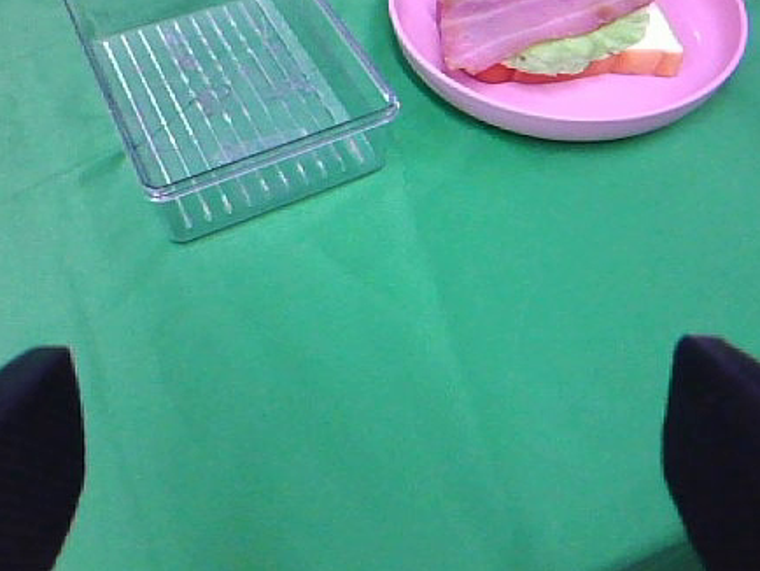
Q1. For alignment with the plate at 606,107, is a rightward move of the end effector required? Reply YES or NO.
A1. YES

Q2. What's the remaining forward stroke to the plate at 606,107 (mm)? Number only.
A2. 375

